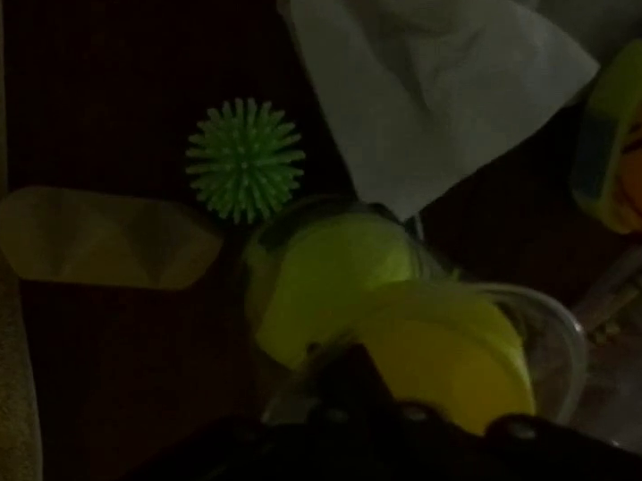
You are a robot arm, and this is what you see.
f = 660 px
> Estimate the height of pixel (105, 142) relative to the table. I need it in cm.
Its height is 0.0cm.
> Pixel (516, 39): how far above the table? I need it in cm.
It's 2.5cm up.
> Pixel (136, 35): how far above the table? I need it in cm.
It's 0.0cm up.
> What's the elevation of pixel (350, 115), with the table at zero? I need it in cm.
It's 1.9cm up.
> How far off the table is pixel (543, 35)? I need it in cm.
Its height is 2.6cm.
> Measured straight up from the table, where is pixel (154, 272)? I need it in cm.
Its height is 1.6cm.
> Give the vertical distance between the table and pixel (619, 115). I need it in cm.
It's 2.3cm up.
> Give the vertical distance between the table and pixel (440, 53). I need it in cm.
It's 1.9cm up.
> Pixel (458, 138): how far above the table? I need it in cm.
It's 2.7cm up.
